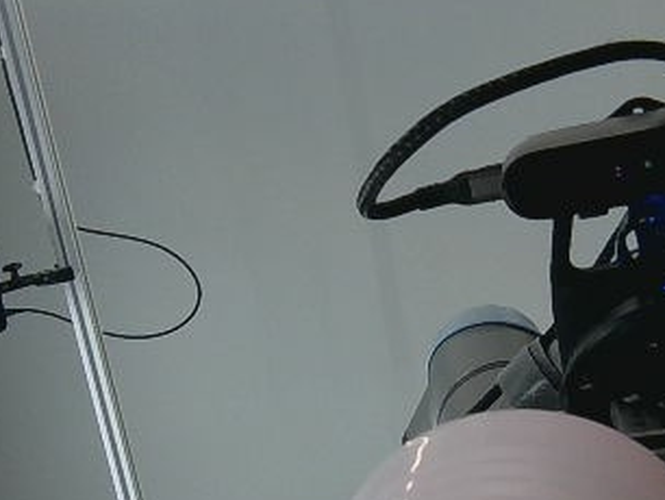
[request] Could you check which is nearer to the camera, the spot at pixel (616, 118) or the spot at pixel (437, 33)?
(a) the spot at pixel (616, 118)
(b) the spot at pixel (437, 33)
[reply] (a)
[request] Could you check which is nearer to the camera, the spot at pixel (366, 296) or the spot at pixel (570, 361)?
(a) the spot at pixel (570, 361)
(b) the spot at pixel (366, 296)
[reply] (a)
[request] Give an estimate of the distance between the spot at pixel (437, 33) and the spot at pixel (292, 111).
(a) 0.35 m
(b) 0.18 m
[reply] (a)
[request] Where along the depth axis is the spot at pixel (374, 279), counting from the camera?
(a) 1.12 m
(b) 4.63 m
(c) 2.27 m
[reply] (c)
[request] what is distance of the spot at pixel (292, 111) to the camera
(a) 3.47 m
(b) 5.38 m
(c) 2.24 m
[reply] (c)
